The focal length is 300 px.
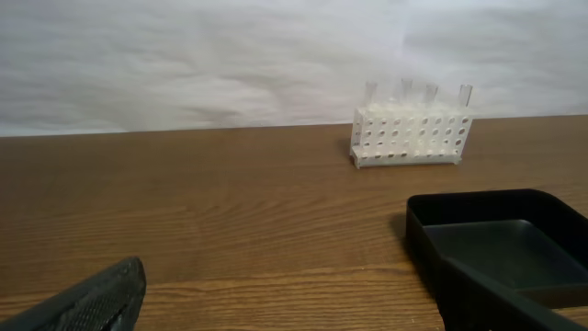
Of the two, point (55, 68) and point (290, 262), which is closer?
point (290, 262)

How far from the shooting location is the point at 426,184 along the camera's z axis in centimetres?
45.0

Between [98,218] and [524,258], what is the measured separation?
50.7 centimetres

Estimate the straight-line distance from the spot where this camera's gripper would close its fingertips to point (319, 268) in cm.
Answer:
23.0

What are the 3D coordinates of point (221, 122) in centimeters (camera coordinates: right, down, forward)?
(-13.7, -9.1, 62.1)

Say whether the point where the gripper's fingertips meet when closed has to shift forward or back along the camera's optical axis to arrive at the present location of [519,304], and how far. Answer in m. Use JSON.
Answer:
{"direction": "back", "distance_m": 0.031}

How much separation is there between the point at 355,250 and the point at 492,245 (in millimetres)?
159

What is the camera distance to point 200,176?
0.467m

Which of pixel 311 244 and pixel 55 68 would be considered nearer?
pixel 311 244

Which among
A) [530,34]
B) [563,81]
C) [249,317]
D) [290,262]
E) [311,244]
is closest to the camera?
[249,317]

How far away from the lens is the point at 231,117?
61.7 centimetres

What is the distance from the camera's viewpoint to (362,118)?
1.470 ft

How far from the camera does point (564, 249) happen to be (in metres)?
0.332

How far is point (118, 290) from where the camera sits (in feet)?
0.279

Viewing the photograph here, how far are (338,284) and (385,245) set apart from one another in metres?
0.082

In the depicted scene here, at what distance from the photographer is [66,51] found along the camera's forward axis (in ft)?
1.710

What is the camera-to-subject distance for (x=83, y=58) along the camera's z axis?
53.0 centimetres

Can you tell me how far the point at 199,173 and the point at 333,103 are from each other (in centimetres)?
31.2

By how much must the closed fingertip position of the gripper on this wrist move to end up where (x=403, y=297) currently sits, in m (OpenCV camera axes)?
(0.111, 0.089, 0.186)

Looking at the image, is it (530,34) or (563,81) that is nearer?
(530,34)

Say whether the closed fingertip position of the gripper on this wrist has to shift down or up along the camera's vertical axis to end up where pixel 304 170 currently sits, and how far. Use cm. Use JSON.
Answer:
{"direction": "up", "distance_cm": 2.9}

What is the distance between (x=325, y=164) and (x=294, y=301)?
0.264m

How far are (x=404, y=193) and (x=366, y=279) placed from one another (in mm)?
173

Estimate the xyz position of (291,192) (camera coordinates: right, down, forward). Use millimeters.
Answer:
(6, 38, 430)

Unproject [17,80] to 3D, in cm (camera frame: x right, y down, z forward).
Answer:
(-49.2, -15.7, 53.9)

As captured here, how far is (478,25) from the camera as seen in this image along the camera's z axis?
56.9 cm

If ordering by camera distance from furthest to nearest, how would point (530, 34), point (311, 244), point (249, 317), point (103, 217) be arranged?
point (530, 34)
point (103, 217)
point (311, 244)
point (249, 317)
